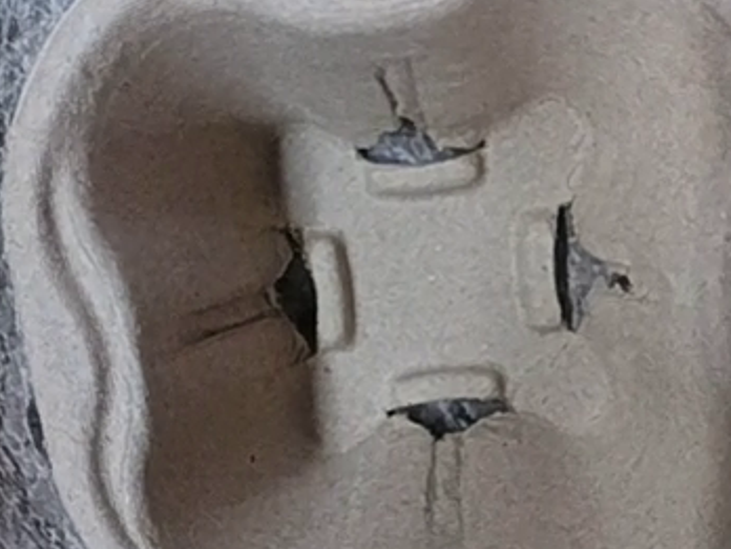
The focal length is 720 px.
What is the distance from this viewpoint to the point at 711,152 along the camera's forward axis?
7.8cm

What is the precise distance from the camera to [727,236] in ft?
0.248

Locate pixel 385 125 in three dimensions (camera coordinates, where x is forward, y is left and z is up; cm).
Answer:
(11.4, -0.3, 2.4)

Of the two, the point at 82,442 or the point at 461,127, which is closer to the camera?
the point at 82,442

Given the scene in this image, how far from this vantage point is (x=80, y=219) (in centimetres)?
8.7

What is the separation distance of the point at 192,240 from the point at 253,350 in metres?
0.022

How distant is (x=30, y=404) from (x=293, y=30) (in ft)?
0.336

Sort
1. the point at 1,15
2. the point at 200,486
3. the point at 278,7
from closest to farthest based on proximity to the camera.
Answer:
the point at 278,7 < the point at 200,486 < the point at 1,15

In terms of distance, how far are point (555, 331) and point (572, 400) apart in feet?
0.043

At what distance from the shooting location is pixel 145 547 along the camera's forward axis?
9.1 cm

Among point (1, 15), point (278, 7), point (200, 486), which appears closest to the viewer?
point (278, 7)

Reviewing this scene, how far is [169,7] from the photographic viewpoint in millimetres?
80

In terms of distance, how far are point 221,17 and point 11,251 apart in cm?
3.9

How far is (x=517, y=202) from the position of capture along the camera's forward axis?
119 mm

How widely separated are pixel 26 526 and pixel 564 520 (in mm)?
118

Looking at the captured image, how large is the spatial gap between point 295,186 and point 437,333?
0.036m

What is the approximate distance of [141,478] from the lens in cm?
9.1

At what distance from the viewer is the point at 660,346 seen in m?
0.094

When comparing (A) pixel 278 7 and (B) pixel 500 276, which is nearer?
(A) pixel 278 7

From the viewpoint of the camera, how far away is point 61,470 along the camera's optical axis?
8.8 cm

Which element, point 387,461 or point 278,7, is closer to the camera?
point 278,7

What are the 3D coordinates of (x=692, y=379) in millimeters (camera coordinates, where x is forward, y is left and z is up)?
(86, -42, -14)

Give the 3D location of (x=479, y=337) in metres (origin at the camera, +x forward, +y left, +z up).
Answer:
(0.123, -0.020, -0.011)
